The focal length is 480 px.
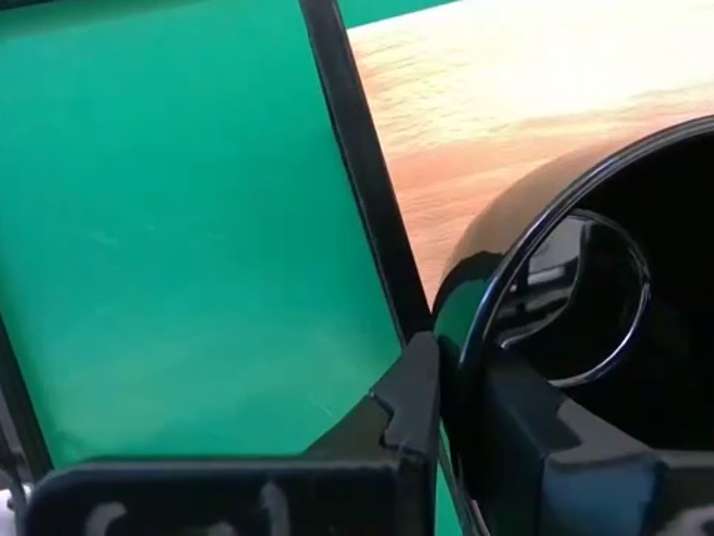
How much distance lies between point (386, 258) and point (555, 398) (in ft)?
0.335

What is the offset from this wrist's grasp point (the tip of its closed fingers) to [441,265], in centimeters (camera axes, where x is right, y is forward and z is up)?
(1.3, 8.6, 2.1)

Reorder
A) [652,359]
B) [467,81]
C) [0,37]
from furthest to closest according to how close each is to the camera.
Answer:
[0,37] → [467,81] → [652,359]

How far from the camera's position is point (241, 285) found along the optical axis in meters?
0.338

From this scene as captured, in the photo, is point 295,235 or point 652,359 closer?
point 652,359

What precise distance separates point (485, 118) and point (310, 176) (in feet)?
0.550

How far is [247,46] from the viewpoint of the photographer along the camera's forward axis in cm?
33.2

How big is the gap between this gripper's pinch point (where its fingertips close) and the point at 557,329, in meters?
0.067

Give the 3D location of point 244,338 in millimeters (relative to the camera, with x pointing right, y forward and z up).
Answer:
(-76, 340, -49)

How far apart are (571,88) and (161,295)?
0.278 m

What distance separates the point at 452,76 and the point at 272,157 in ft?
0.569

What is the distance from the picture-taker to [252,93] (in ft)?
1.093

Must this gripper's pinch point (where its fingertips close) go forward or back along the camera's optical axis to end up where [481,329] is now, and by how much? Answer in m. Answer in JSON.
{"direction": "back", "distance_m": 0.023}

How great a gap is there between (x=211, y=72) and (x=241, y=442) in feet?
0.830

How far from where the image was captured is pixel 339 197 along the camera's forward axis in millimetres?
338

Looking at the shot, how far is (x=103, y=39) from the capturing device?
329 millimetres

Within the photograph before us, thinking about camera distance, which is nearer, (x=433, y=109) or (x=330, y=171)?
(x=433, y=109)

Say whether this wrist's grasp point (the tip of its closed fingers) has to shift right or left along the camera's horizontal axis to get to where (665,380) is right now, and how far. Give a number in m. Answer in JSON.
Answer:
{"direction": "right", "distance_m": 0.077}

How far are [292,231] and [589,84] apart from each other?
0.687ft

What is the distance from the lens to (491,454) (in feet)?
0.241

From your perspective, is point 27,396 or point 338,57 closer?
point 338,57

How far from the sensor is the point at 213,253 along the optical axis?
0.336 m

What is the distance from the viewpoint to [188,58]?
13.04 inches

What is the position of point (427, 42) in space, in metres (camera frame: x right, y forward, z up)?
(0.028, 0.188, 0.089)

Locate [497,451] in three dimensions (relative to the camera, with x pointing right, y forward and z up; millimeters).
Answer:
(21, 70, -27)

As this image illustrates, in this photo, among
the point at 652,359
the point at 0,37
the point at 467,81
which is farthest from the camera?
the point at 0,37

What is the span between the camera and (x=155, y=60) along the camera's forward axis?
33.0 centimetres
